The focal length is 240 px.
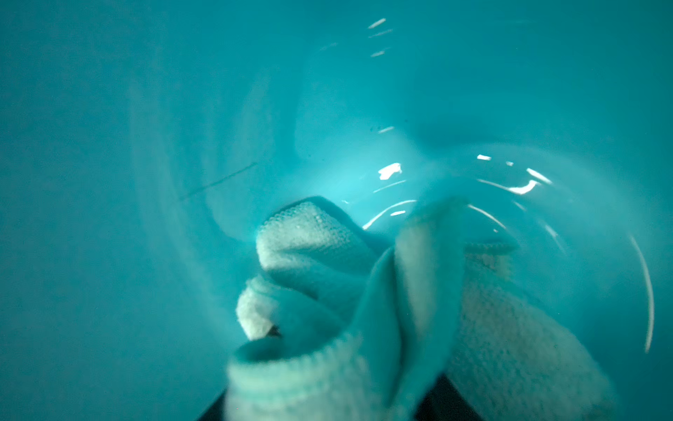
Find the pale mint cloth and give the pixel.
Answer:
[321, 248]

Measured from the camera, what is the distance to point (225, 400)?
0.067m
